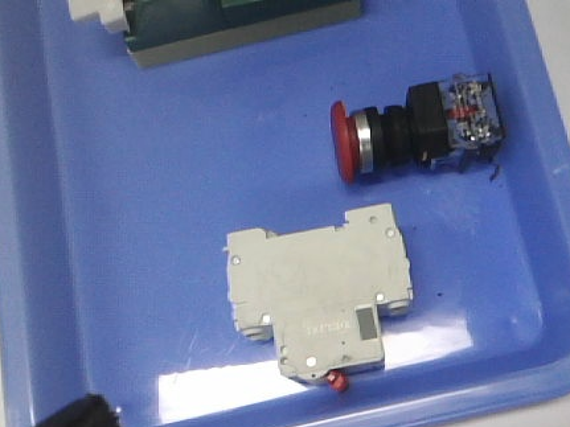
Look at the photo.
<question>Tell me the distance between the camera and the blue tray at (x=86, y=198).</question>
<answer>About 32.4 centimeters</answer>
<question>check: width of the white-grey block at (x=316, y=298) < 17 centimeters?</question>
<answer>Yes</answer>
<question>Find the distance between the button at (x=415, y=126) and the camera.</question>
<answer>About 29.1 centimeters</answer>
